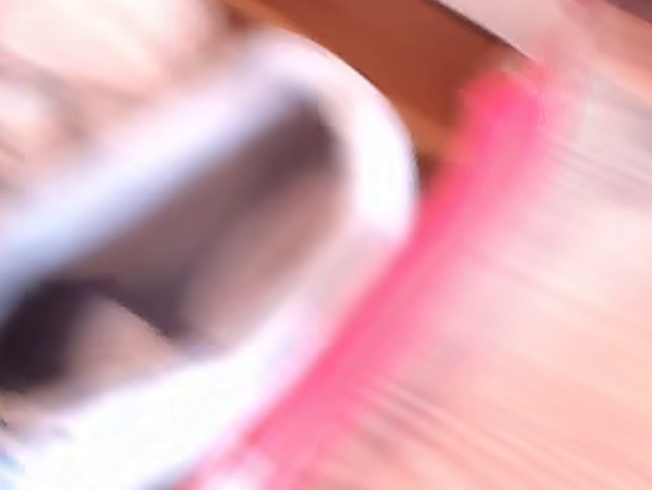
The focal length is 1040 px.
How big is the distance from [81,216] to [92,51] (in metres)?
0.076

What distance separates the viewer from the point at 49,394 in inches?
9.31

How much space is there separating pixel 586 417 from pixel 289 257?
11.5 cm

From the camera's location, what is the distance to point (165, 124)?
28.8 centimetres

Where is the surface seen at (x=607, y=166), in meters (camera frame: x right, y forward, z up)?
(0.099, 0.362, 0.029)

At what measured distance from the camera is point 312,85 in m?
0.268

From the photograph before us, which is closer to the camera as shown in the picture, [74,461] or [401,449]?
[74,461]

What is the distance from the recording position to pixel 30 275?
26.2cm

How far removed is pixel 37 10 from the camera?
0.335 meters

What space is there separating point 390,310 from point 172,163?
0.071 meters

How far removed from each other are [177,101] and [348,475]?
0.121 m

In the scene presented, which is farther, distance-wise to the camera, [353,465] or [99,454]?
[353,465]

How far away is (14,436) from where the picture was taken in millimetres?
227

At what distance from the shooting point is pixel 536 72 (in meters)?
0.268

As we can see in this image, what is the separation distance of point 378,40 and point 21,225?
13.5 cm

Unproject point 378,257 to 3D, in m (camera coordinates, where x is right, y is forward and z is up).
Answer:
(0.013, 0.263, -0.003)

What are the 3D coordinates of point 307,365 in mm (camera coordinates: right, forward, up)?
(-4, 251, -29)

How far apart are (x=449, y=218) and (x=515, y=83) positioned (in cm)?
3.8

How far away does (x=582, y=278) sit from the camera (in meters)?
0.342

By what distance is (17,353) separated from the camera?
249 mm
